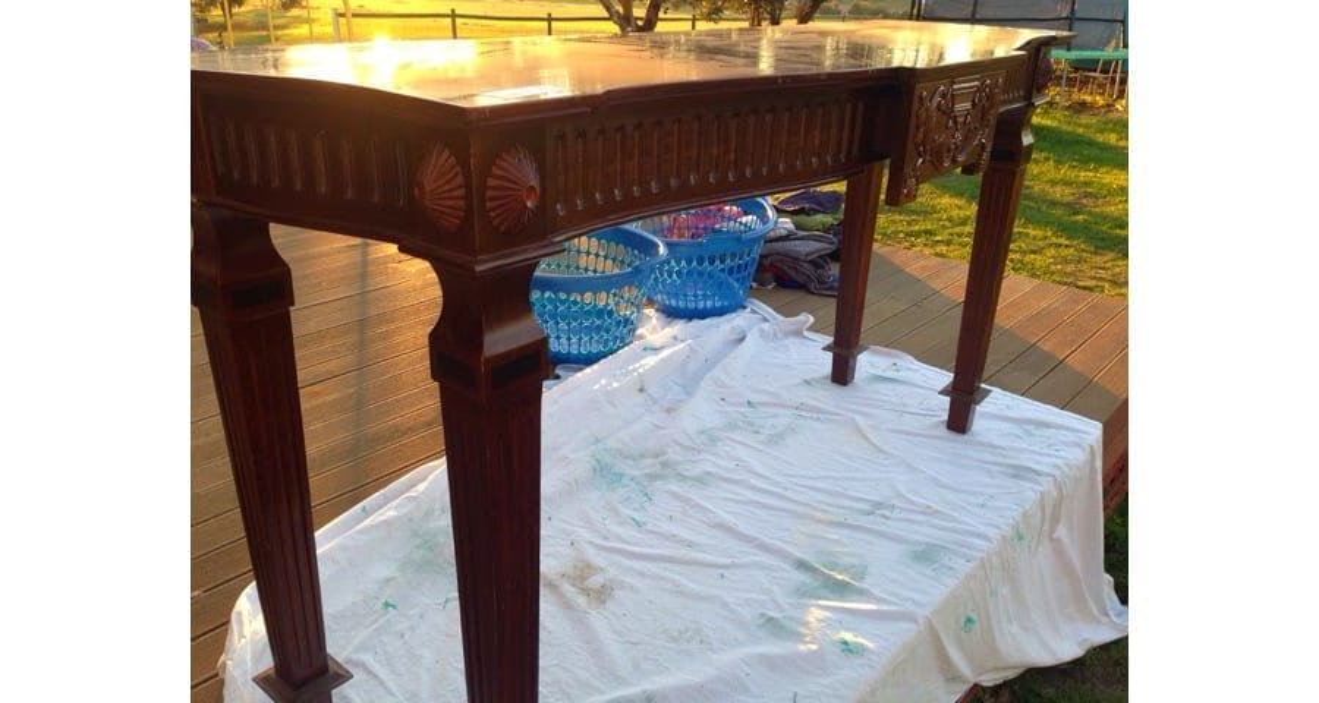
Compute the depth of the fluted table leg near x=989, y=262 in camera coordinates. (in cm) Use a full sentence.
Looking through the camera, the fluted table leg near x=989, y=262 is about 249 cm away.
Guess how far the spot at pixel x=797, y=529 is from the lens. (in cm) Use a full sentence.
In camera coordinates, the spot at pixel x=797, y=529 has a depth of 228 cm.
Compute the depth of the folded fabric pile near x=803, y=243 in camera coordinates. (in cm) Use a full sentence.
From the lens, the folded fabric pile near x=803, y=243 is about 374 cm away.
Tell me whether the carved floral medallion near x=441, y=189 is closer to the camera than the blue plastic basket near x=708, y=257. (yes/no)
yes
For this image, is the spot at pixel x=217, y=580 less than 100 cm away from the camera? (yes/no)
no
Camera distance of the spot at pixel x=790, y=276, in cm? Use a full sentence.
The spot at pixel x=790, y=276 sits 364 cm from the camera.
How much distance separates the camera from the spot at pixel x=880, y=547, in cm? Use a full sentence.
Relative to the camera, the spot at pixel x=880, y=547 sits at a depth of 223 cm.
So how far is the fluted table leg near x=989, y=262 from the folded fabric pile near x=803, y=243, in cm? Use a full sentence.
As the crow flies, the fluted table leg near x=989, y=262 to the folded fabric pile near x=803, y=243 is 128 cm.
